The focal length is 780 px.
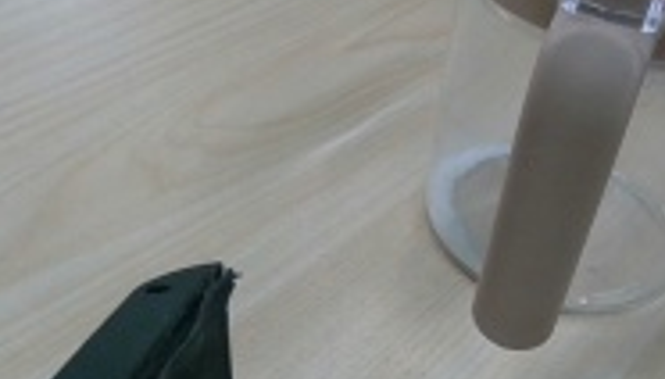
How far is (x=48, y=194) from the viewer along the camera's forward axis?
0.223 m

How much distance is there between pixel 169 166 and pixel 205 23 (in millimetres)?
88

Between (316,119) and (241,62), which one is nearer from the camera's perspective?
(316,119)

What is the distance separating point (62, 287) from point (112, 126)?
68mm

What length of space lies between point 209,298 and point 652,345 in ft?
0.460

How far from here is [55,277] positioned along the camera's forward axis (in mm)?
199

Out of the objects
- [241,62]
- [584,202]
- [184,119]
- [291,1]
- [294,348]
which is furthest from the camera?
[291,1]

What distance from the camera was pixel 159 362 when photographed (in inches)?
3.05

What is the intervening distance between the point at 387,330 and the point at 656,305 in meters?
0.074

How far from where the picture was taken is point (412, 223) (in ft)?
0.724

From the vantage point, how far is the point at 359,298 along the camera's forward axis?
0.198 metres

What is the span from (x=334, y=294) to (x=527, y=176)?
76 mm

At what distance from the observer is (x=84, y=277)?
0.200 metres

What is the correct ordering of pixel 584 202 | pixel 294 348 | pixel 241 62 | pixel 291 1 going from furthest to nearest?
pixel 291 1 > pixel 241 62 > pixel 294 348 > pixel 584 202

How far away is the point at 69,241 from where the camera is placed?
0.209 metres

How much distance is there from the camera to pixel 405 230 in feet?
0.718

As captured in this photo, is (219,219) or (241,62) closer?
(219,219)

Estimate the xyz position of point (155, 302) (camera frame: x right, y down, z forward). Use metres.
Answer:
(-0.020, 0.013, 0.088)

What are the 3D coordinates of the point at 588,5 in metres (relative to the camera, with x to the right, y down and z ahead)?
(0.043, -0.031, 0.130)

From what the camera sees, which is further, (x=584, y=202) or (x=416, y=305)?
(x=416, y=305)

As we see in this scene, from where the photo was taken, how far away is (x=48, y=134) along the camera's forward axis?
0.800ft

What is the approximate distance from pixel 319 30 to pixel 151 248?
0.130m

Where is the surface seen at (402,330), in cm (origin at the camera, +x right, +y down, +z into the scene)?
(1.7, 3.5, 19.0)
